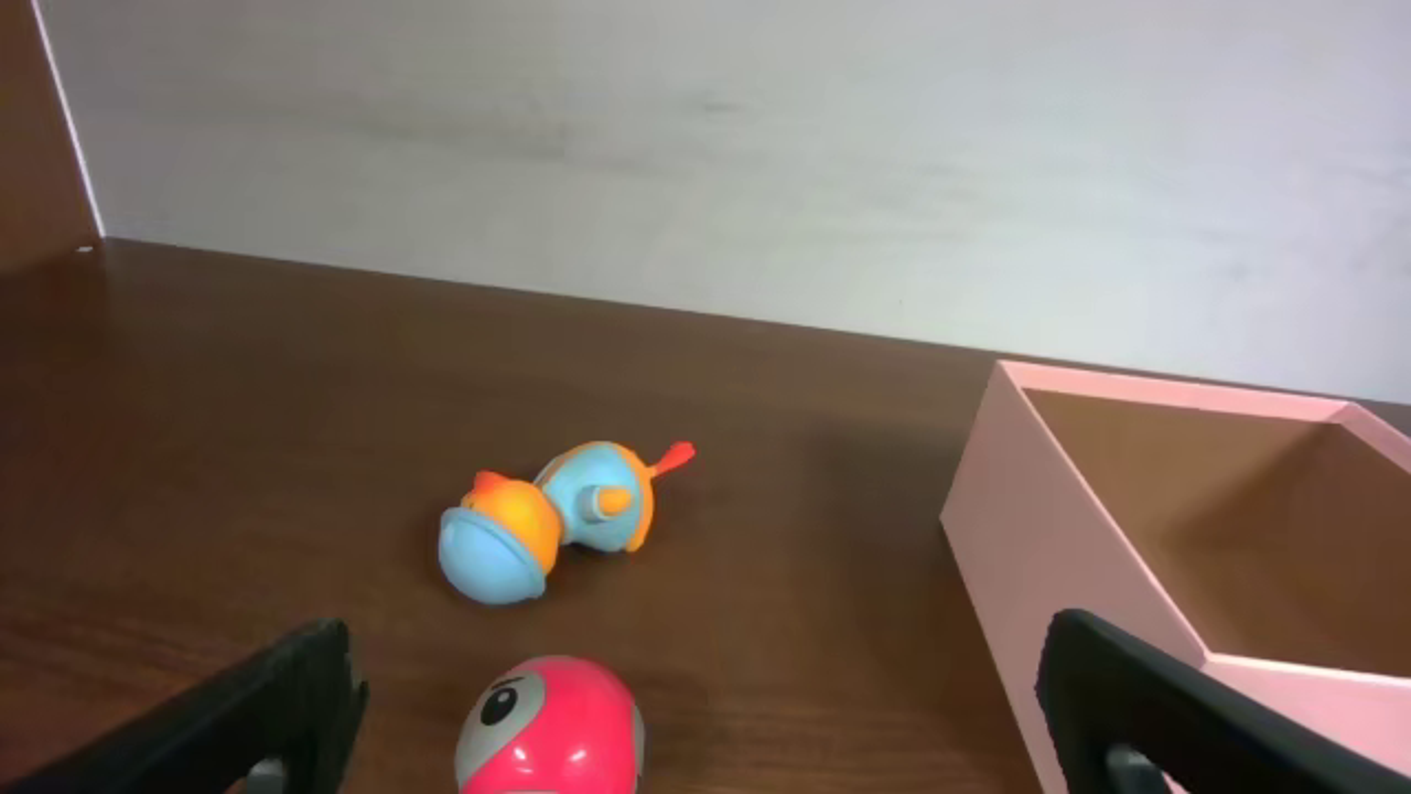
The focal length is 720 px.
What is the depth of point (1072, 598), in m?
0.277
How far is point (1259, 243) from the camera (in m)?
0.571
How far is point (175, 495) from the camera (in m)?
0.359
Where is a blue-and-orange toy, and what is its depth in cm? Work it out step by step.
Pixel: (585, 506)
Edges: (440, 553), (653, 495)
Size in the image = sqrt((653 - 440)^2 + (553 - 495)^2) = 221 px
Actual size ≈ 9.8 cm
Distance = focal length * actual size / size in the image = 720 * 9.8 / 221 = 31.9 cm
